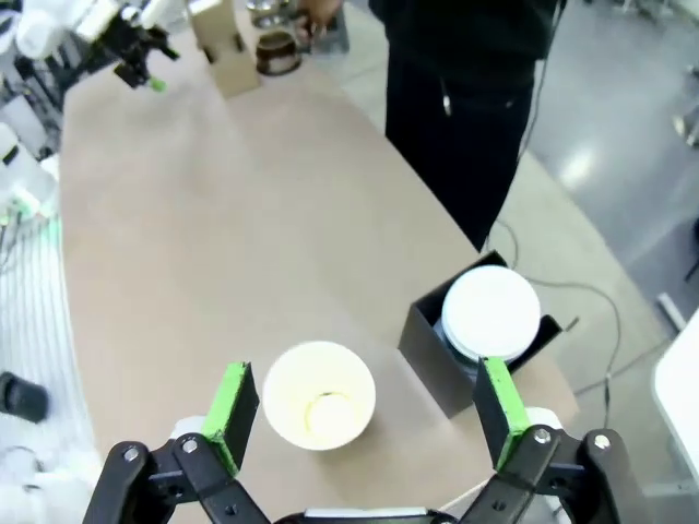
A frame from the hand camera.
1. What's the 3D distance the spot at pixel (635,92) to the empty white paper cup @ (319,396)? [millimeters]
Roughly 3194 mm
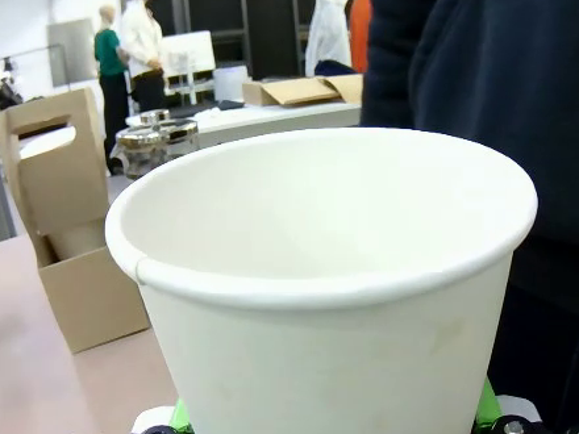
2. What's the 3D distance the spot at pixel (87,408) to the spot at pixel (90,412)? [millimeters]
Roughly 6 mm
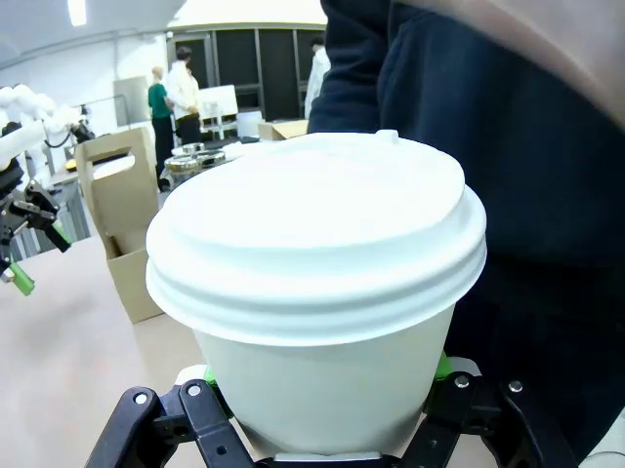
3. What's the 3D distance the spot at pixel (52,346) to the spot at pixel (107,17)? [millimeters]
Roughly 5673 mm
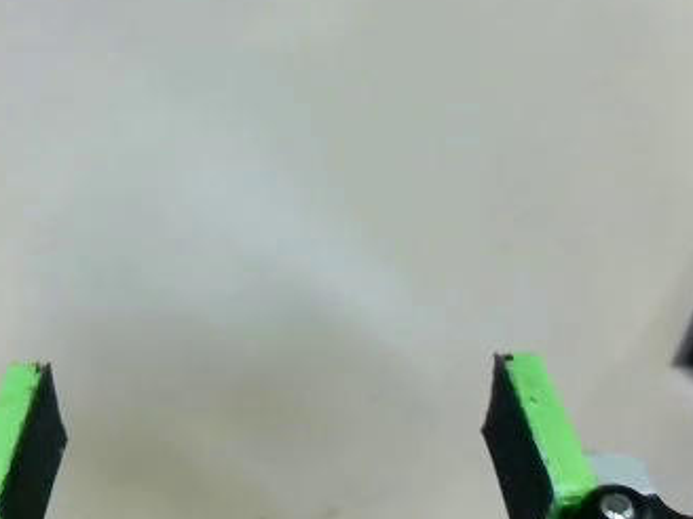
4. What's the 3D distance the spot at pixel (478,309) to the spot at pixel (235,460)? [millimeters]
Roughly 112 mm
